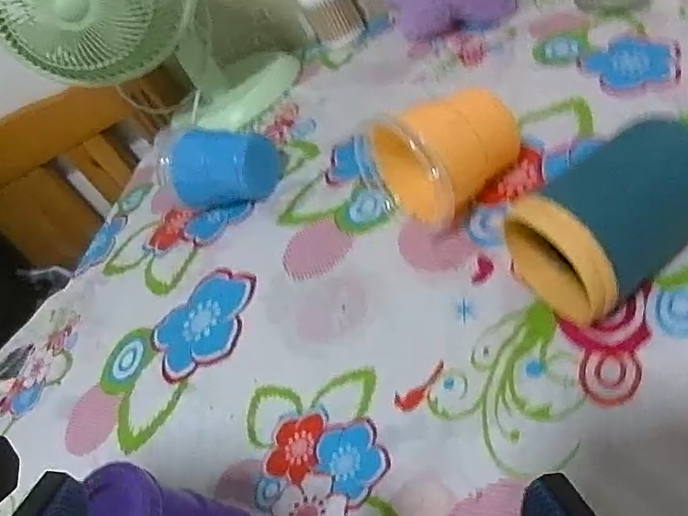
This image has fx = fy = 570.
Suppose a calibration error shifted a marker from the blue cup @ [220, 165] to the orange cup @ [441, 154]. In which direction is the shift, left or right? right
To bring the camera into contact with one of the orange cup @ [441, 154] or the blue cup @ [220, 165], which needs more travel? the blue cup
